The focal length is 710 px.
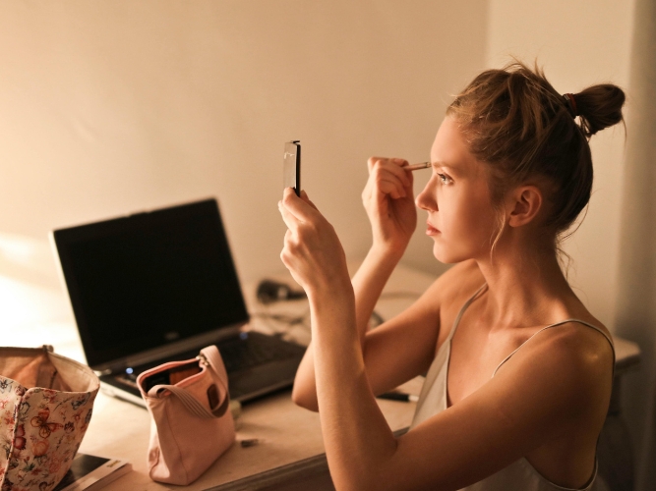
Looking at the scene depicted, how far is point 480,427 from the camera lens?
33.3 inches

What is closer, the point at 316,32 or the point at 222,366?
the point at 222,366

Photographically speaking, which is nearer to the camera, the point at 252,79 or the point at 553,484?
the point at 553,484

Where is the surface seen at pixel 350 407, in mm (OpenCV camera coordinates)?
(27, 195, 864)

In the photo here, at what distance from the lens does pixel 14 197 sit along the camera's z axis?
1.41 meters

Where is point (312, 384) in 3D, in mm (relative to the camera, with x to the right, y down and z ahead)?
(-25, 215, 1104)

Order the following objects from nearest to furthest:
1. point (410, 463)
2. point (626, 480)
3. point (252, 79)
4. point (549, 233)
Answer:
point (410, 463) → point (549, 233) → point (626, 480) → point (252, 79)

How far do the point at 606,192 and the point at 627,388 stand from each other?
40 cm

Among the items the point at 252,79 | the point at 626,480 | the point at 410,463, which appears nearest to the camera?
the point at 410,463

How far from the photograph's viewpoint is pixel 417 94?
1859 millimetres

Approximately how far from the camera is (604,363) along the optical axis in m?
0.91

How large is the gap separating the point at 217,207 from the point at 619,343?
2.68 feet

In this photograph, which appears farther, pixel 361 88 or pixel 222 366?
pixel 361 88

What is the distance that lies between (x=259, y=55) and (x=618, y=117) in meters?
0.88

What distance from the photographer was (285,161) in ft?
3.15

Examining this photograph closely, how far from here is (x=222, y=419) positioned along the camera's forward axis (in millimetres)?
1008

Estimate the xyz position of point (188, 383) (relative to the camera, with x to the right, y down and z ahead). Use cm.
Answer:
(-19, 19, 96)

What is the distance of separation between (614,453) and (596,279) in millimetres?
370

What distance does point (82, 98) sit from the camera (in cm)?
145

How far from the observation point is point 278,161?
67.5 inches

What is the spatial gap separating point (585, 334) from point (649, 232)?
1.63ft

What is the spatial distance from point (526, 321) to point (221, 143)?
890mm

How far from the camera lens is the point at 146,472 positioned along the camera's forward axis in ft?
3.17
